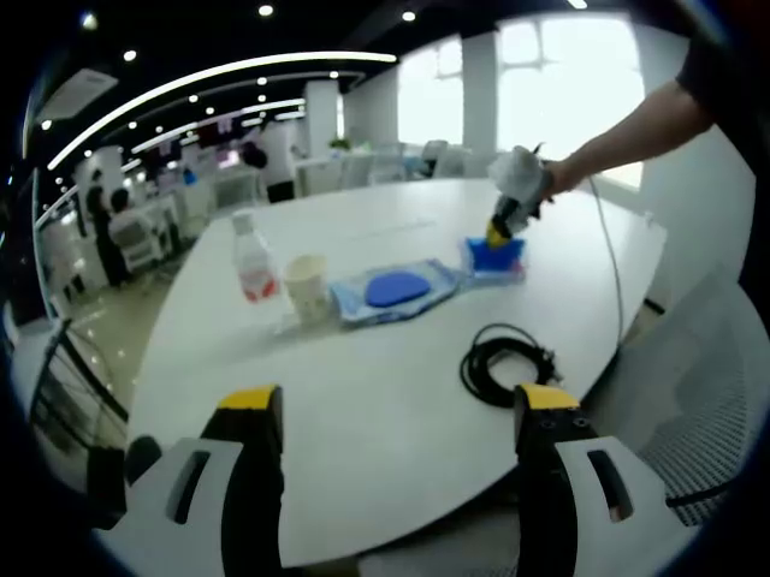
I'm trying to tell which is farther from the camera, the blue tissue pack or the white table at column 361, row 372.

blue tissue pack

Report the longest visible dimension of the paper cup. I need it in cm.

10.0

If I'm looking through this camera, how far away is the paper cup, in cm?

32.0

